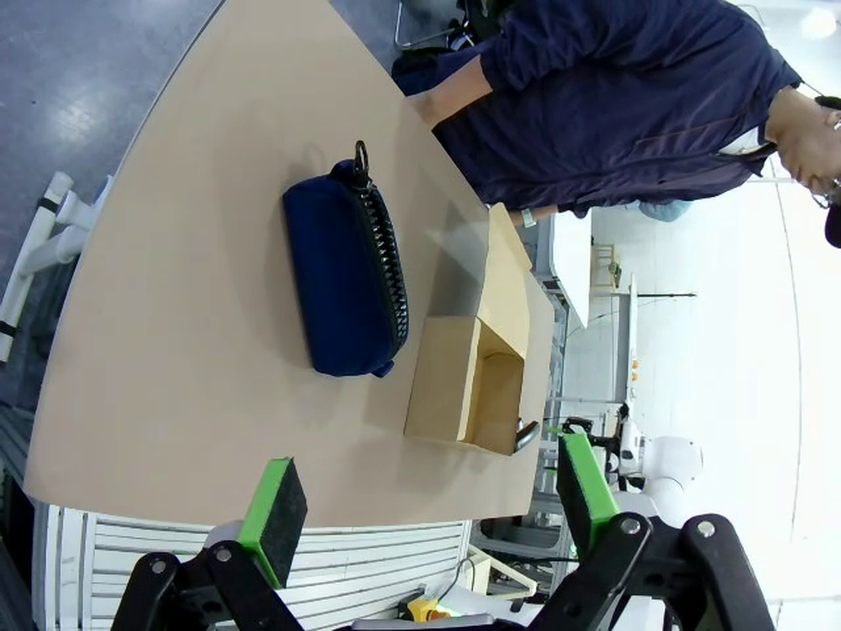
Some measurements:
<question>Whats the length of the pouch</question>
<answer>205 millimeters</answer>
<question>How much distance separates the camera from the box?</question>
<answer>665 millimeters</answer>
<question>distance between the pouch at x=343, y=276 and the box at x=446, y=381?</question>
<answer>265 millimeters</answer>
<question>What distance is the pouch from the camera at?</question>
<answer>461 millimeters</answer>
